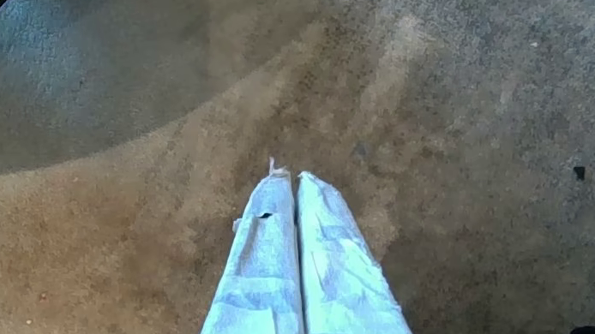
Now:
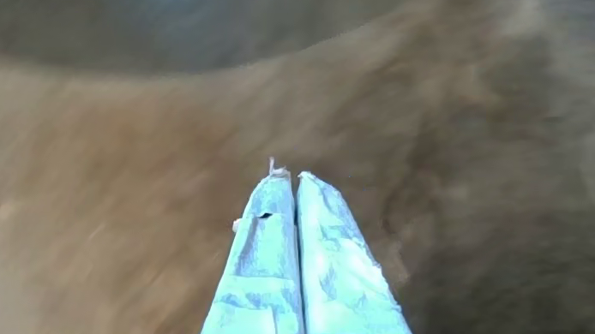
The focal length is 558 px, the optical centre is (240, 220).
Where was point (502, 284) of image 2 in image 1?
[434, 303]
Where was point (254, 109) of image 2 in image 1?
[158, 177]
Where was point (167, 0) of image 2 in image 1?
[54, 86]
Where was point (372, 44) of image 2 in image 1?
[261, 91]
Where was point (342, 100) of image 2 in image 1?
[242, 152]
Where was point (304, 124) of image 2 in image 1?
[210, 183]
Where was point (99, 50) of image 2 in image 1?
out of view
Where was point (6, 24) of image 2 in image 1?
out of view
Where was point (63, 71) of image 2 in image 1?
out of view
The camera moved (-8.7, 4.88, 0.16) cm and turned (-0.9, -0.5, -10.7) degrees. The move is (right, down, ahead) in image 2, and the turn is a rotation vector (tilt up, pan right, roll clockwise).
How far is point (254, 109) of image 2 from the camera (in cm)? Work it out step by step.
Same point in image 1: (158, 177)
Lens distortion: small
Without the rotation = (158, 177) rotated by (0.9, 0.5, 10.7) degrees = (173, 154)
Parallax in x = 173 − 254 = -81 px
Pixels from centre = 173 − 240 = -67 px
Depth = (focal length × move right − pixels from centre × move ahead) ÷ parallax = (558 × (-8.7) − (-67) × 0.16) ÷ (-81) = (-4854.6 − (-10.72)) ÷ (-81) = -4843.88 ÷ (-81) = 59.8 cm
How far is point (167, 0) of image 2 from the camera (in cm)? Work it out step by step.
Same point in image 1: (54, 86)
Lens distortion: small
Without the rotation = (54, 86) rotated by (0.9, 0.5, 10.7) degrees = (88, 45)
Parallax in x = 88 − 167 = -79 px
Pixels from centre = 88 − 240 = -152 px
Depth = (focal length × move right − pixels from centre × move ahead) ÷ parallax = (558 × (-8.7) − (-152) × 0.16) ÷ (-79) = (-4854.6 − (-24.32)) ÷ (-79) = -4830.28 ÷ (-79) = 61.1 cm
